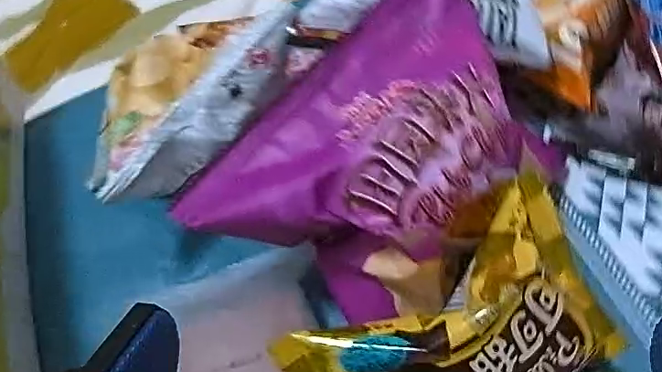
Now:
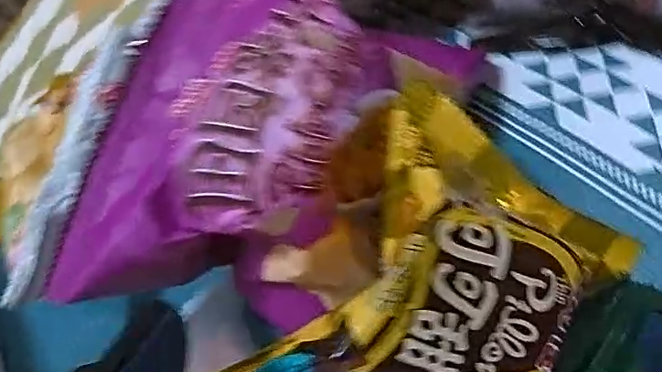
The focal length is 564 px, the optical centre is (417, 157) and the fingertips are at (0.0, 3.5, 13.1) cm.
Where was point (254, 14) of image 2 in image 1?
[433, 67]
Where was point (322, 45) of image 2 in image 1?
[483, 120]
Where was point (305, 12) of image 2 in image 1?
[479, 88]
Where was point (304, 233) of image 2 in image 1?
[421, 251]
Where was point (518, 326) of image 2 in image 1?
[545, 369]
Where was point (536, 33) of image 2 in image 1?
[603, 152]
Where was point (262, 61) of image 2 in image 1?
[435, 112]
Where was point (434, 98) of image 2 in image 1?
[538, 187]
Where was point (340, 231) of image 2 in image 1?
[439, 257]
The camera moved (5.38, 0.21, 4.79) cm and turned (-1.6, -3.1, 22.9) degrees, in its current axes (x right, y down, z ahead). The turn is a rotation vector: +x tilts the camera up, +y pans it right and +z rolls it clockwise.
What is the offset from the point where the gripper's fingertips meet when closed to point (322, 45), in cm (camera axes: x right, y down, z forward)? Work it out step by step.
Match in image 1: (483, 120)
Lens distortion: small
With the camera's turn undone = (483, 120) rotated by (1.6, 3.1, -22.9) degrees = (491, 75)
Parallax in x = 491 - 322 = 169 px
Pixels from centre = 491 - 417 = 74 px
Depth = (focal length * move right - pixels from centre * move ahead) / parallax = (564 * 5.38 - 74 * 4.79) / 169 = (3034.32 - 354.46) / 169 = 2679.86 / 169 = 15.9 cm
Right of the camera = (x - centre x) * depth / focal length = (322 - 417) * 15.9 / 564 = -2.7 cm
Down from the camera = (y - centre y) * depth / focal length = (45 - 157) * 15.9 / 564 = -3.2 cm
From the fingertips = (right, down, depth) - fingertips = (-2.7, -3.2, 15.9) - (0.0, 3.5, 13.1) = (-2.7, -6.7, 2.8) cm
Between the fingers? no
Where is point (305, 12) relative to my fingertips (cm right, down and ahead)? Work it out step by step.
Match in image 1: (479, 88)
Lens distortion: small
With the camera's turn undone = (479, 88) rotated by (1.6, 3.1, -22.9) degrees = (474, 47)
Parallax in x = 474 - 305 = 169 px
Pixels from centre = 474 - 417 = 57 px
Depth = (focal length * move right - pixels from centre * move ahead) / parallax = (564 * 5.38 - 57 * 4.79) / 169 = (3034.32 - 273.03) / 169 = 2761.29 / 169 = 16.3 cm
Right of the camera ~ -3.4 cm
Down from the camera ~ -4.4 cm
From the fingertips = (right, down, depth) - fingertips = (-3.4, -4.4, 16.3) - (0.0, 3.5, 13.1) = (-3.4, -7.9, 3.2) cm
Between the fingers? no
